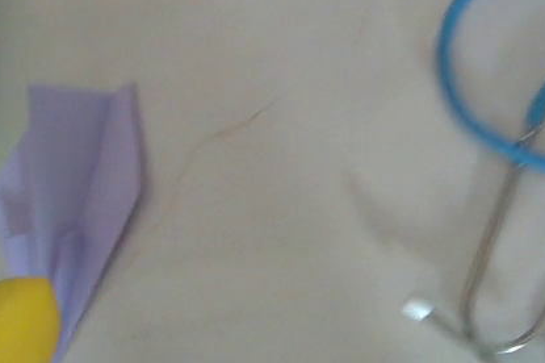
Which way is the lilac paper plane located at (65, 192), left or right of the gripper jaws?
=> Left
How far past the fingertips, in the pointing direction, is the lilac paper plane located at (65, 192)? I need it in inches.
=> Approximately 9.6 in
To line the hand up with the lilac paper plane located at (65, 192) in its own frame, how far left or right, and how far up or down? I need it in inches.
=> Left: 7.1 in and down: 5.7 in
